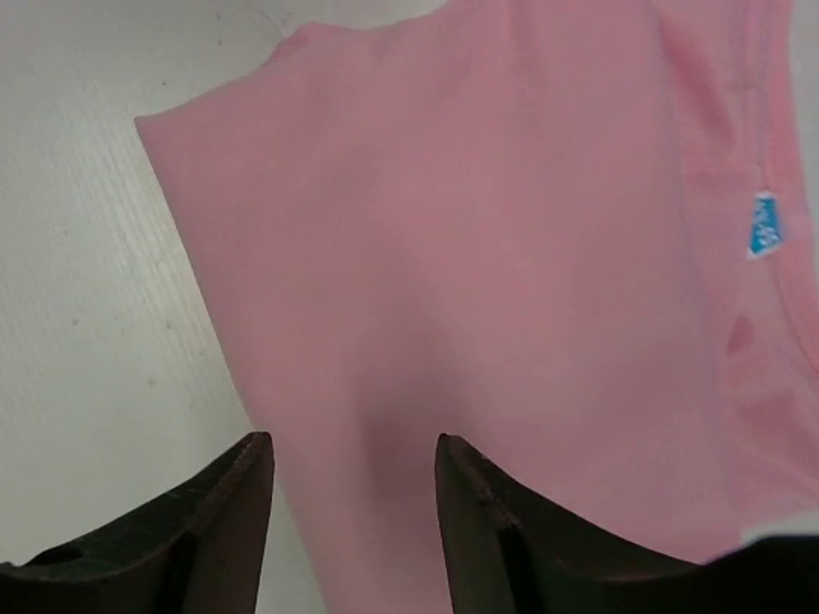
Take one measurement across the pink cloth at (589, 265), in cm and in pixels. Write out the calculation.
Physical size ≈ 24.0 cm
Opposite edges: (244, 397), (803, 184)
Apparent size = sqrt((803 - 244)^2 + (397 - 184)^2) = 598 px
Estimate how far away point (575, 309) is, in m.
0.221
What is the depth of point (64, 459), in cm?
26.3
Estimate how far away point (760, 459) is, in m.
0.259
